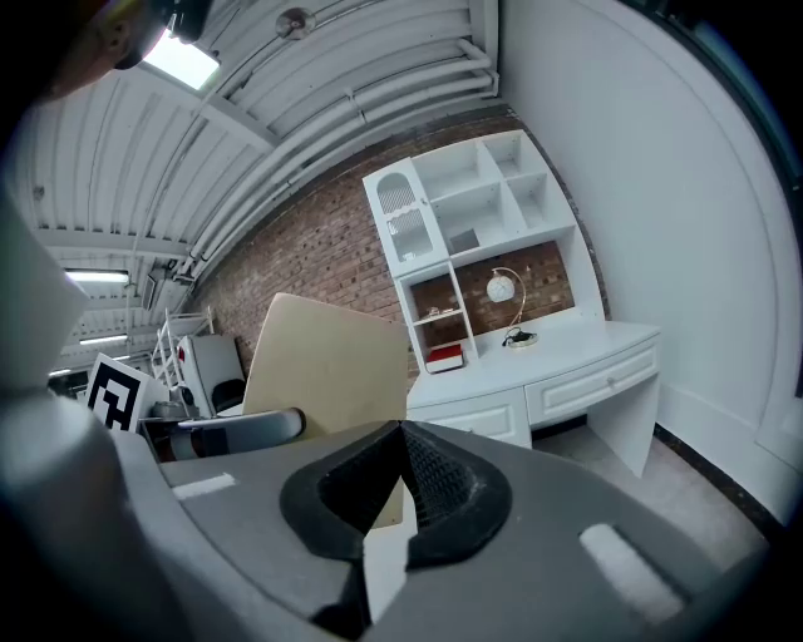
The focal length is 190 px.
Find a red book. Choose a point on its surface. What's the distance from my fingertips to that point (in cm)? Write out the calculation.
Where the fingertips would meet: pixel (390, 413), depth ≈ 10.7 cm
Red book: pixel (442, 360), depth ≈ 83.0 cm
Ahead = object depth − fingertip depth = 83.0 − 10.7 = 72.3 cm
Right of the fingertips ≈ 18.7 cm
Down from the fingertips ≈ 10.7 cm
Total distance = √(ahead² + right² + down²) = √(72.3² + 18.7² + 10.7²) = 75.4 cm
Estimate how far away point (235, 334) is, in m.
1.818
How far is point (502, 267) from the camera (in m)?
1.077
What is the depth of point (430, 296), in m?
1.212
